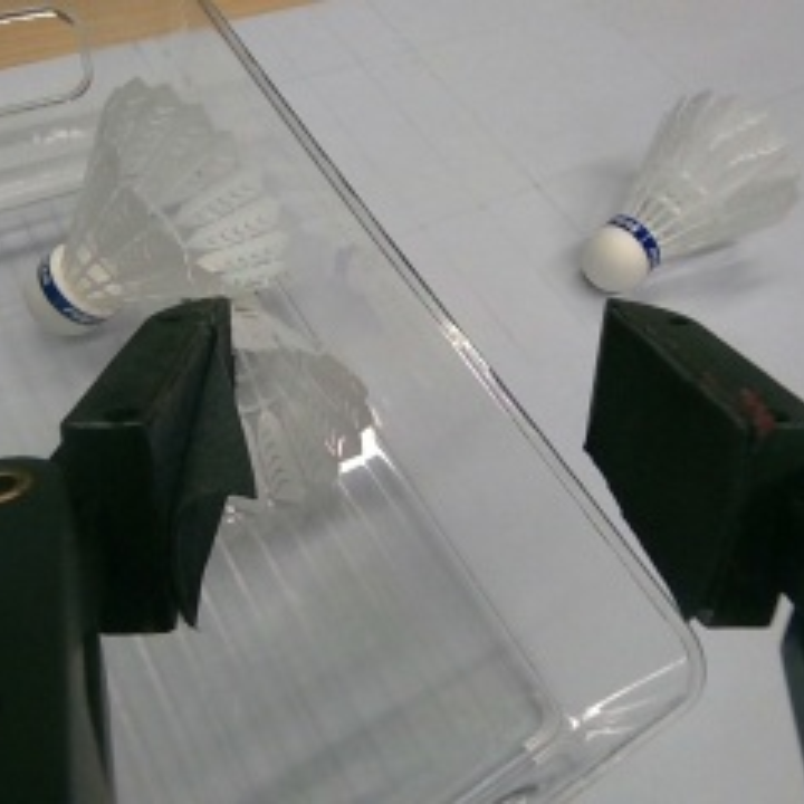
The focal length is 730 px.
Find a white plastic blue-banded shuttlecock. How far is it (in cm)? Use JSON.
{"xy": [715, 179], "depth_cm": 26.9}
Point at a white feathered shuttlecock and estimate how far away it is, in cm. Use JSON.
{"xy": [172, 252], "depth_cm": 18.3}
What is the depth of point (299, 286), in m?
0.269
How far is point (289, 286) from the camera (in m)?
0.268
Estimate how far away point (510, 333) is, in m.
0.271
